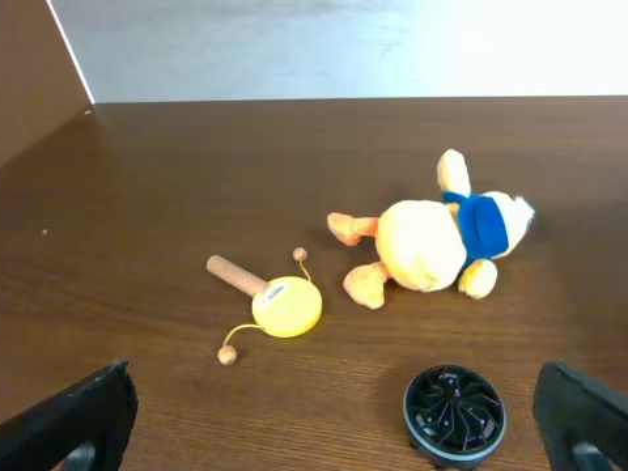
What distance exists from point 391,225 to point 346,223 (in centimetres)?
4.6

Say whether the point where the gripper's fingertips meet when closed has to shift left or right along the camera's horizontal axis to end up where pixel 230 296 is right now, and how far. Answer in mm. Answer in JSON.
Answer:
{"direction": "left", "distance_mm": 69}

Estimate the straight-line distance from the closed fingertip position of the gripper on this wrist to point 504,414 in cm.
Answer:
15.9

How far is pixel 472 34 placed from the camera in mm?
524

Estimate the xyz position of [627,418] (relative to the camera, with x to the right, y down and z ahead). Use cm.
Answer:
(5.0, 2.9, 6.4)

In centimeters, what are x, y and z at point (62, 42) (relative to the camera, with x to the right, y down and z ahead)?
(-37.7, -29.0, 65.5)

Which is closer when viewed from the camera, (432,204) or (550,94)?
(432,204)

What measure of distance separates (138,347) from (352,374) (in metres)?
0.155

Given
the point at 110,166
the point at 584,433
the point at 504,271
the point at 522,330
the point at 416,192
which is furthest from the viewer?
the point at 110,166

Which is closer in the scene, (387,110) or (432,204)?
(432,204)

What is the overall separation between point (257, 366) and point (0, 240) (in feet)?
1.071

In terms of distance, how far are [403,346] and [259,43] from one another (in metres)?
0.486

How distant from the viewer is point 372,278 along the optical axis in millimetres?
307

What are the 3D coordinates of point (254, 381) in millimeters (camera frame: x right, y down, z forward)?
(-38, 93, 273)

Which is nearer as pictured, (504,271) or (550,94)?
(504,271)

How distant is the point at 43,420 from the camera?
0.071 m

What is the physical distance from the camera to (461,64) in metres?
0.550

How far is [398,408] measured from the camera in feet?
0.806

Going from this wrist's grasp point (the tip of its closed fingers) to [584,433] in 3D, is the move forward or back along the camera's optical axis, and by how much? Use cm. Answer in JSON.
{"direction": "back", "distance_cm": 2.0}

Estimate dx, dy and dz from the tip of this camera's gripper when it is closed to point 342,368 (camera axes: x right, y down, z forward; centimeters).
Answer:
(1.4, 5.1, 17.7)

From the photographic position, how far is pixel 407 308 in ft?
0.994

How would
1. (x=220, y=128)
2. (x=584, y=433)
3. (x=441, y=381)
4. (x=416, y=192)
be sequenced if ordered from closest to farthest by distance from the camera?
(x=584, y=433) → (x=441, y=381) → (x=416, y=192) → (x=220, y=128)

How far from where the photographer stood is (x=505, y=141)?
466mm

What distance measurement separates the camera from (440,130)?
0.506m

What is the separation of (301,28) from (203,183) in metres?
0.261

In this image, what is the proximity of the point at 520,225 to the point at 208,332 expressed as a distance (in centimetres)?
24.2

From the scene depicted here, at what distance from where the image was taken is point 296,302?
1.007 ft
